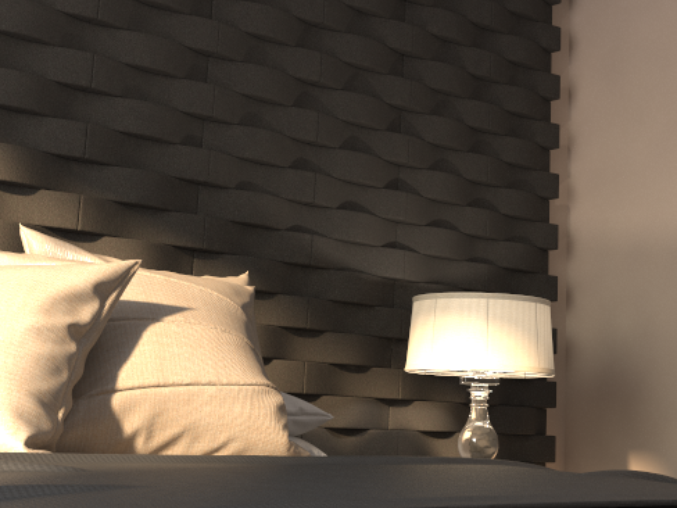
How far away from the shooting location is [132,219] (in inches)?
138

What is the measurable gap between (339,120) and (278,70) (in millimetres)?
275

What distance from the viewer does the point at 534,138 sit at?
465 centimetres

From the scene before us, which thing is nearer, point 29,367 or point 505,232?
point 29,367

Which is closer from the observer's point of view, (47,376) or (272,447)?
(47,376)

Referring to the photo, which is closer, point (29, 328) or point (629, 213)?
point (29, 328)

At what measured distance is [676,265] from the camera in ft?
14.4

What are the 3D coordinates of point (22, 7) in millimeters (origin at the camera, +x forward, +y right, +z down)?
(3301, -838, -659)

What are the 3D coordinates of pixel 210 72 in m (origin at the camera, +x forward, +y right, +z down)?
(3.73, -0.39, -0.55)

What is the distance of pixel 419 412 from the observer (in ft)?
13.6

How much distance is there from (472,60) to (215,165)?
1239 mm

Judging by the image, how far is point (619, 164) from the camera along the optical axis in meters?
4.66

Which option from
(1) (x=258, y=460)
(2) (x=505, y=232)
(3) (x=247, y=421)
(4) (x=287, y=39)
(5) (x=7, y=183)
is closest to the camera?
(1) (x=258, y=460)

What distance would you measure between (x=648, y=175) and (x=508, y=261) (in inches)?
25.3

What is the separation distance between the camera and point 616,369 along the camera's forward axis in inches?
180

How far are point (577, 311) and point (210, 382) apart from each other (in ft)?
8.77

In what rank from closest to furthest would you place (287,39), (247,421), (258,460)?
(258,460), (247,421), (287,39)

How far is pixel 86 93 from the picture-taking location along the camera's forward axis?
11.3ft

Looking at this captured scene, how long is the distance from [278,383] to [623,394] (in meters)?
1.46

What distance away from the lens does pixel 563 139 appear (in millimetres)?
4867

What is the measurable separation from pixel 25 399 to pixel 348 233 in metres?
2.06

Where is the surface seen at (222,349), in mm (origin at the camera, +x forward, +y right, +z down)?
(2411, -222, 183)

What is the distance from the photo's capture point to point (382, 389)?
13.2 feet
